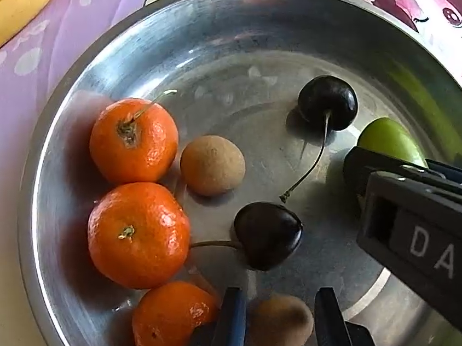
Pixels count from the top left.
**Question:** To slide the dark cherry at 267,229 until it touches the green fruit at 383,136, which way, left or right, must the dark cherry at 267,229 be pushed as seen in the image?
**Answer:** Right

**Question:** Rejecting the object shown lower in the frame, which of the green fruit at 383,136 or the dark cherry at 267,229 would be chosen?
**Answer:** The green fruit

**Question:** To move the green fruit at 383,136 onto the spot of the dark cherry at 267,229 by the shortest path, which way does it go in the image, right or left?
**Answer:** Left

